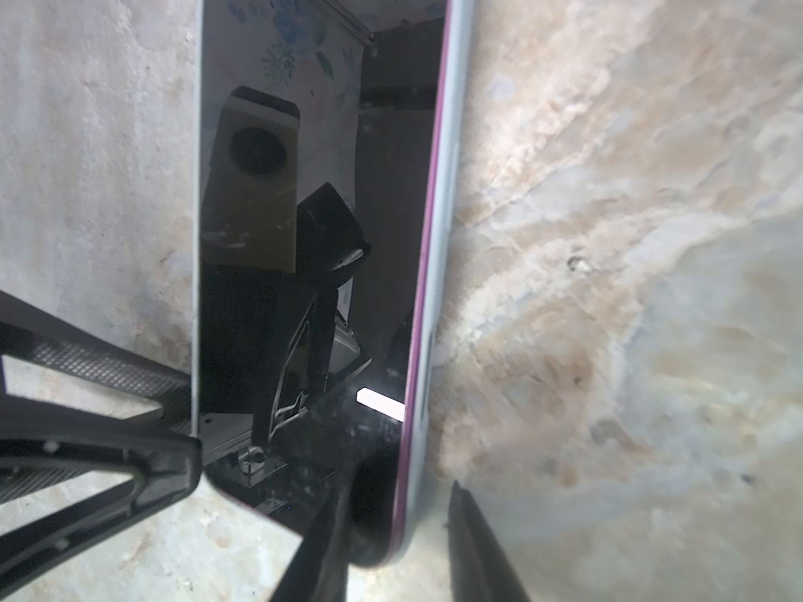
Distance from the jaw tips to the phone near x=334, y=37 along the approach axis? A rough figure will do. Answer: 5 cm
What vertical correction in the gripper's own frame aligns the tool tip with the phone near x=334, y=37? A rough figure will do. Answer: Up: 10 cm
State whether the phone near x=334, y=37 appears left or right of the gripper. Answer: Left
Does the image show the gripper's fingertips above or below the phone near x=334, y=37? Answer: Below
